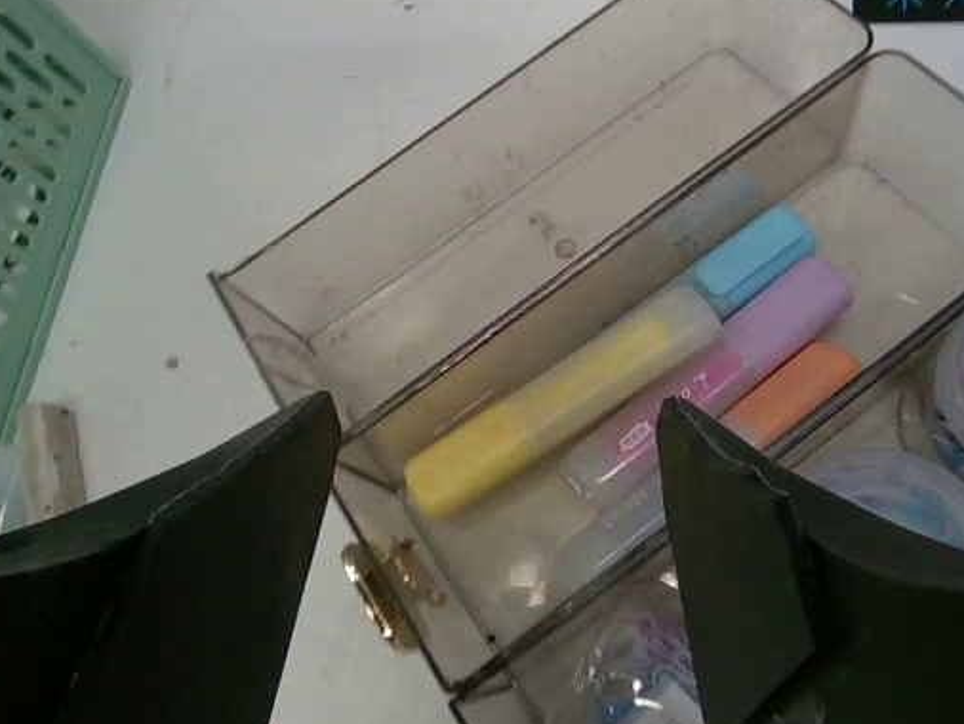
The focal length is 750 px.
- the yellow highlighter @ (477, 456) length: 12 cm.
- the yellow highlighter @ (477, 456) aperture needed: 2 cm.
